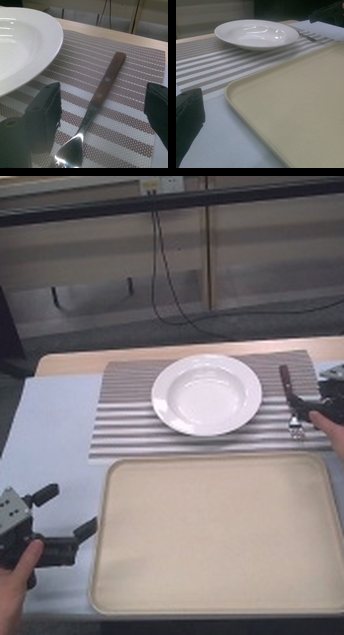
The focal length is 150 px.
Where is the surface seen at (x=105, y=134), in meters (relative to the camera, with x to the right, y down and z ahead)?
(0.020, 0.048, 0.143)

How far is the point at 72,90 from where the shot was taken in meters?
0.182

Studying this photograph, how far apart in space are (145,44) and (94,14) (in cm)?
109.9

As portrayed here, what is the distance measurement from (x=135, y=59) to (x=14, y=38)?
0.188 metres

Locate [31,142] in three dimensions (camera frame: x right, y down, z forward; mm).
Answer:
(-24, 28, 72)

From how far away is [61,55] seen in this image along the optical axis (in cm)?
22.8

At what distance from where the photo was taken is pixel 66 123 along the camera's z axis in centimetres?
15.2

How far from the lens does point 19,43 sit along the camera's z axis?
234 mm

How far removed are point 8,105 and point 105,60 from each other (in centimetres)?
13.7

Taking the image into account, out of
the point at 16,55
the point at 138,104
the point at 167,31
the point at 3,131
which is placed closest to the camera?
the point at 3,131

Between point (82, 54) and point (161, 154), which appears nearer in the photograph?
point (161, 154)

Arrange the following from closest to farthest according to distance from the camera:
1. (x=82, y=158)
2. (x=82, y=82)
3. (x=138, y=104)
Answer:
(x=82, y=158)
(x=138, y=104)
(x=82, y=82)

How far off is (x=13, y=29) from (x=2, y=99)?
0.130 m

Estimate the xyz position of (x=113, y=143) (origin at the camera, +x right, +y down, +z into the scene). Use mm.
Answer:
(26, 54, 137)

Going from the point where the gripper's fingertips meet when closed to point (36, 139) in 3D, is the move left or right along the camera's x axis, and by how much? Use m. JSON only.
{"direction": "left", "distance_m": 0.035}

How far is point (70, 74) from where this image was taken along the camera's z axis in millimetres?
200

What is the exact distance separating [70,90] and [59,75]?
31 mm

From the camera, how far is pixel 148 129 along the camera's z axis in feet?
0.477

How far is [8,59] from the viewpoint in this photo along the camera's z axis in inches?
8.40

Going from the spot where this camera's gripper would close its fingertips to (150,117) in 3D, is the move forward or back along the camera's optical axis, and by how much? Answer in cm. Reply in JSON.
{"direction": "back", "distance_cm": 1.8}

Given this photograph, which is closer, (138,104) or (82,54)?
(138,104)

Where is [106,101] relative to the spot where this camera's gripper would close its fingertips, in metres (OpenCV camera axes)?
(0.013, 0.014, 0.058)

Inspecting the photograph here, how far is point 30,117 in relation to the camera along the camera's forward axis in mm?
69

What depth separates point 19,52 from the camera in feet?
0.729

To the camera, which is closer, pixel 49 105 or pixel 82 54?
pixel 49 105

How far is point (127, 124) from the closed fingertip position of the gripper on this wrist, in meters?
0.059

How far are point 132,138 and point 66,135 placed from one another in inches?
2.42
